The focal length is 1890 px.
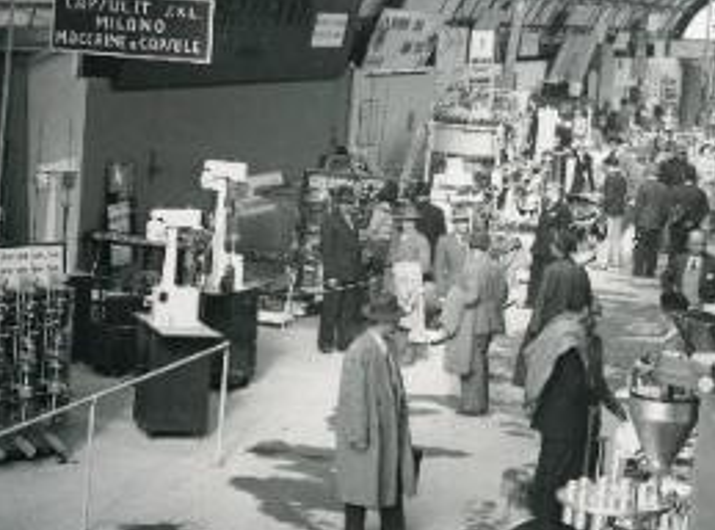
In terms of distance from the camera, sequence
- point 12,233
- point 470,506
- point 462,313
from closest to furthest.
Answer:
point 470,506 → point 462,313 → point 12,233

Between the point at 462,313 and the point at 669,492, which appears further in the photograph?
the point at 462,313

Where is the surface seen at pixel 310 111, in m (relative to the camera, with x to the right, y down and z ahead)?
(-0.83, -2.70, 33.55)

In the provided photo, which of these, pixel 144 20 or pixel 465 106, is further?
pixel 465 106

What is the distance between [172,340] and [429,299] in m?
7.03

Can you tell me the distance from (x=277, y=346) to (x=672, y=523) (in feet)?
33.2

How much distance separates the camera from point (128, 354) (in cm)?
1901

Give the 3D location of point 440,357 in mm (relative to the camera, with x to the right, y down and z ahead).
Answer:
(922, 1032, 21098)

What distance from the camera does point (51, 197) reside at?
2368 centimetres

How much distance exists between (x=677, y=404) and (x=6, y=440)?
640cm

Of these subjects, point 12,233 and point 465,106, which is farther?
point 465,106

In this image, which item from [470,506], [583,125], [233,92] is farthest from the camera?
[583,125]

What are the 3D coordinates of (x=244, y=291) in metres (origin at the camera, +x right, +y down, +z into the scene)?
(-1.13, 0.26, 18.87)

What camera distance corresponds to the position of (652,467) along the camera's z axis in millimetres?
11250

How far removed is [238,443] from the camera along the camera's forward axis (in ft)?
53.4

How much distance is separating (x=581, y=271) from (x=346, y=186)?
36.1 feet

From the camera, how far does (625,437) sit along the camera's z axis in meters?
13.3

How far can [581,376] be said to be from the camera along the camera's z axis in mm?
12904

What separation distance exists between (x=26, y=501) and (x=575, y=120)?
27614 millimetres

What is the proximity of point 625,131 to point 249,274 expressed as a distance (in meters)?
19.1

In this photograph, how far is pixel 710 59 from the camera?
181 feet

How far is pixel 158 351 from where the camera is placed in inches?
651

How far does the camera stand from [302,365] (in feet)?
66.2
